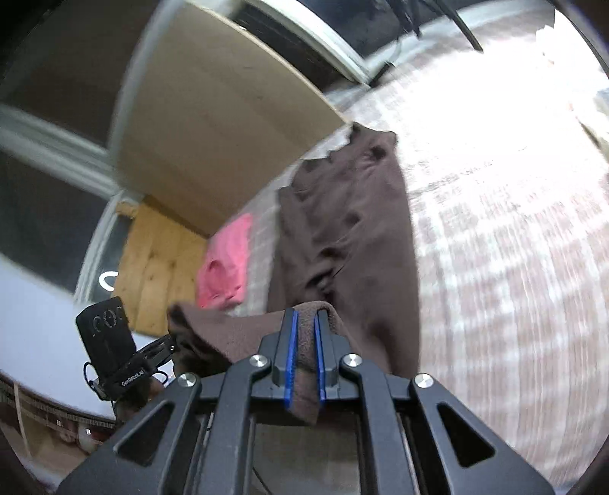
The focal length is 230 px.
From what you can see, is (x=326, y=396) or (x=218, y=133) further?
(x=218, y=133)

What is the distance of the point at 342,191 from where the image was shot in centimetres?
29.0

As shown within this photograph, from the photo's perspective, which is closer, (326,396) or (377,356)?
(326,396)

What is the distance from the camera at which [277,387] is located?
0.073 meters

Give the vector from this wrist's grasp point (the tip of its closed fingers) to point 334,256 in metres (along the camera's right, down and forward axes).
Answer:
(0.031, -0.034, 0.113)

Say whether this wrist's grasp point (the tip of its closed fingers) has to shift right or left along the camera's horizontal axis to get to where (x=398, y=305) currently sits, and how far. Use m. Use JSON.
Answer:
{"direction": "right", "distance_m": 0.078}

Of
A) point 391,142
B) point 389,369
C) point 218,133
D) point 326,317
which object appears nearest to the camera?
point 326,317

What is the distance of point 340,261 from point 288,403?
0.176 meters

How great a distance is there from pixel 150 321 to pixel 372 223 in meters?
0.658

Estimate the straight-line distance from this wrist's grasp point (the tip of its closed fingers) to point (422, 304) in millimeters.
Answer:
126

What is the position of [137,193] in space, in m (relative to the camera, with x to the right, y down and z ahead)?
(-0.511, -0.187, 0.572)

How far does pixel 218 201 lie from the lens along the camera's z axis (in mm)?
581

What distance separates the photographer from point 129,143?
16.55 inches

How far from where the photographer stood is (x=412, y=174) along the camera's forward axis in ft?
0.813

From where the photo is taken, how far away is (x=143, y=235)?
59.5cm

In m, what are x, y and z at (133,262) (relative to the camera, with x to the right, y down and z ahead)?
(-0.504, 0.024, 0.559)

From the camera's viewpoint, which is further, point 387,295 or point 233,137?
point 233,137

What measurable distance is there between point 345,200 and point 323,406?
244mm

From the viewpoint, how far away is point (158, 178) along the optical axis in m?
0.518

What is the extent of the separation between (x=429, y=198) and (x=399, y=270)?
9.4 cm

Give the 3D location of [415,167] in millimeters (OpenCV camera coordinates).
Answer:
(136, -106, 249)

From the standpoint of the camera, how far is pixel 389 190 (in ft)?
0.770

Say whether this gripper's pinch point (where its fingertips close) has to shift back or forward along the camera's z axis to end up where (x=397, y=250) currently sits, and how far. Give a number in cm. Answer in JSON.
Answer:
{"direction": "forward", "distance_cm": 7.5}

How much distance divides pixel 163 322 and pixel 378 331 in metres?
0.645

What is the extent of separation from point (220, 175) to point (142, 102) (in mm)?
268

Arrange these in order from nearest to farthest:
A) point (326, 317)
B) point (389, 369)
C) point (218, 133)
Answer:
point (326, 317)
point (389, 369)
point (218, 133)

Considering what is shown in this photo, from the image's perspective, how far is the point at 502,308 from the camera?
0.447 feet
